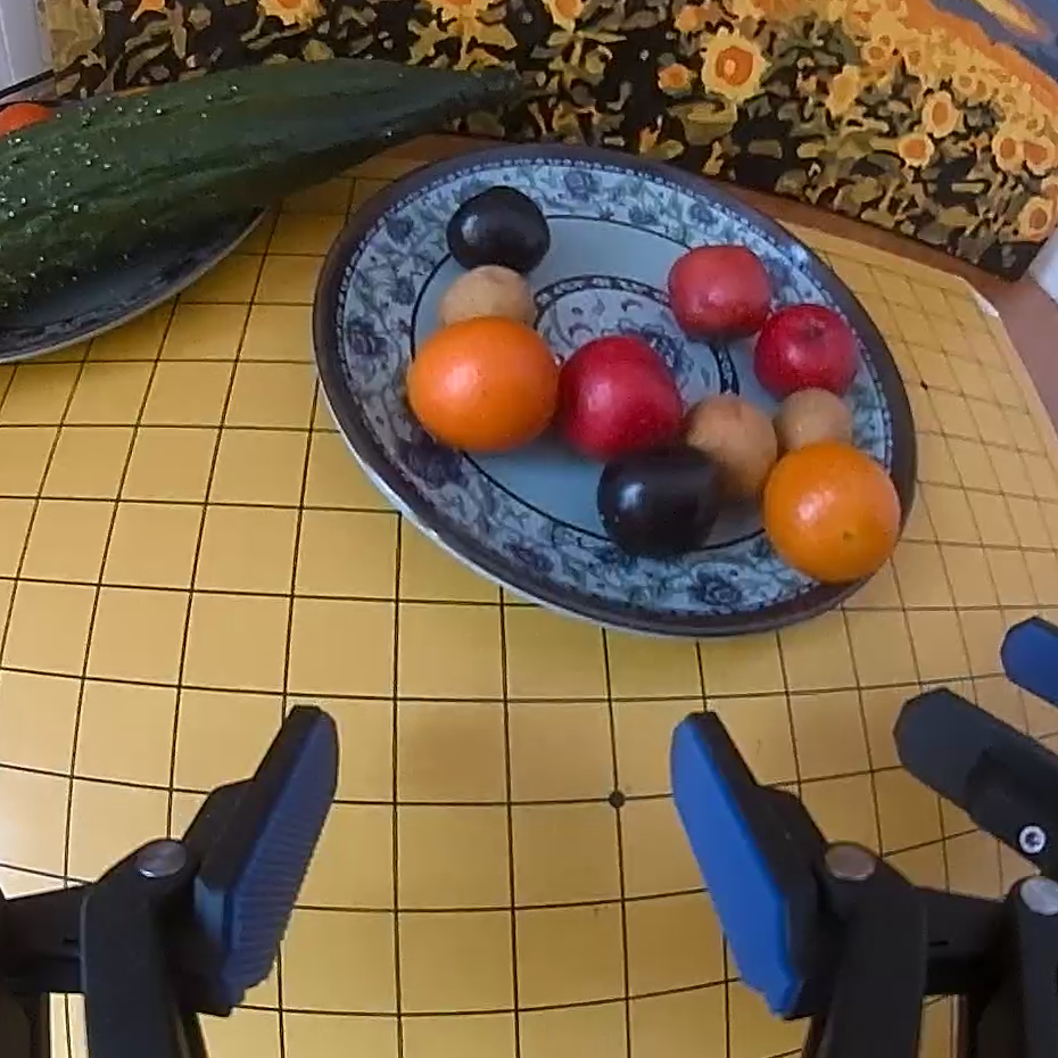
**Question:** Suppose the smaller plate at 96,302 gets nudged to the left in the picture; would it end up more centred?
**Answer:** No

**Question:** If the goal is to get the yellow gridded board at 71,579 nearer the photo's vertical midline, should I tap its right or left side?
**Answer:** Left

